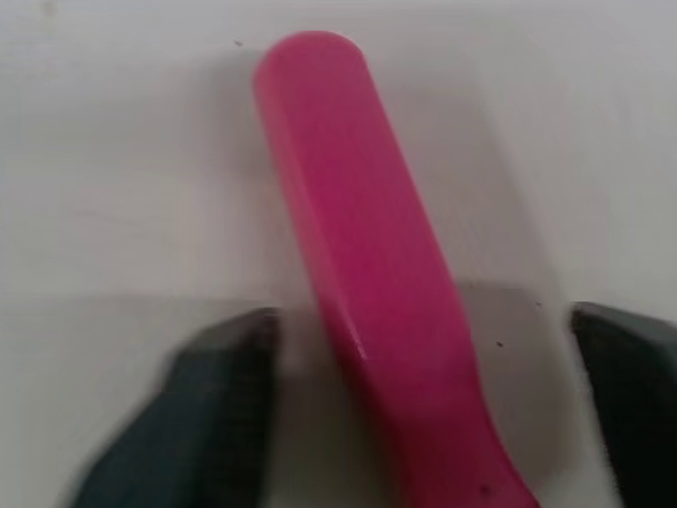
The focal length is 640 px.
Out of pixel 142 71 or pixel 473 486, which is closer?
pixel 473 486

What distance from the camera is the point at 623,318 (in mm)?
97

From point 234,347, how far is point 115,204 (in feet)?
0.146

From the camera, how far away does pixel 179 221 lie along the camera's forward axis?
0.376ft

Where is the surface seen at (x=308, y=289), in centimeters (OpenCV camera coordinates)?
(-0.5, 0.6, 11.3)

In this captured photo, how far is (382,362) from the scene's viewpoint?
9.3 cm

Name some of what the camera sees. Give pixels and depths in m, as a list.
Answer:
- screwdriver (376,344): 0.094 m

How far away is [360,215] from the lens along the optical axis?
0.333ft

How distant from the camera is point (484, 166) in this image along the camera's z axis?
123mm

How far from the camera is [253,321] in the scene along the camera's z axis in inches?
3.99

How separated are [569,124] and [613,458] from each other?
6.8cm

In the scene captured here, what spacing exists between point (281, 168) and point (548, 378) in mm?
59

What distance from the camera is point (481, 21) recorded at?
0.439 feet

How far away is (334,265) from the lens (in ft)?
0.322

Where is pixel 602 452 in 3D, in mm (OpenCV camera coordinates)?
(43, 33, 101)

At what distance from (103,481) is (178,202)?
6.0cm

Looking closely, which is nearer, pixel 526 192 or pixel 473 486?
pixel 473 486
